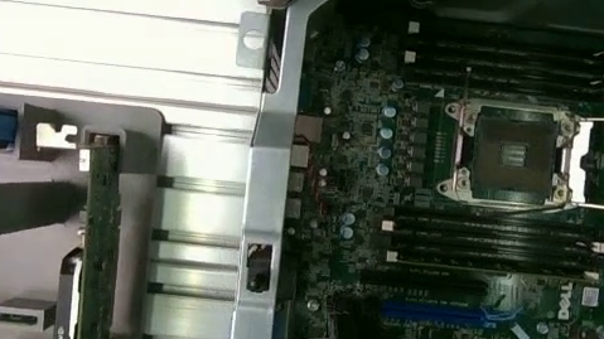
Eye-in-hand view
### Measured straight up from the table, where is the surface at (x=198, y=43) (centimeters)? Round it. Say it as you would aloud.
zero centimetres

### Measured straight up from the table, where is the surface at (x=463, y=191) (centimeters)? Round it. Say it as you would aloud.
two centimetres

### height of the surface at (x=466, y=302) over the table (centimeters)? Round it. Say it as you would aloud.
two centimetres

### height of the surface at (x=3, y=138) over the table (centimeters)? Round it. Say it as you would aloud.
five centimetres

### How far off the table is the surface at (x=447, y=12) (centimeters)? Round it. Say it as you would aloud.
three centimetres

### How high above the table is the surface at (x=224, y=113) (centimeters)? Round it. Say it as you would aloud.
zero centimetres

